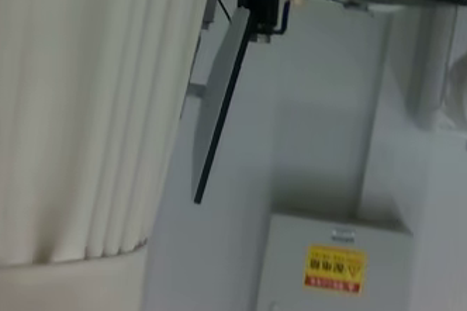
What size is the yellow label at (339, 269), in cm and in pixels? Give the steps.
Physical size ≈ 16.6 cm
Opposite edges: (306, 265), (363, 273)
Size in pixels = √((363 - 306)² + (273 - 265)²) = 58 px
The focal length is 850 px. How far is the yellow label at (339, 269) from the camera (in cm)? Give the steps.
Depth = focal length · physical size / size in pixels = 850 · 16.6 / 58 = 243.3 cm
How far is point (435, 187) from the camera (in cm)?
246.9
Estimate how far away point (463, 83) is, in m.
2.161
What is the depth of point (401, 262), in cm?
246.7
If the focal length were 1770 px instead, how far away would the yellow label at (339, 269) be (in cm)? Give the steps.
Depth = focal length · physical size / size in pixels = 1770 · 16.6 / 58 = 506.6 cm
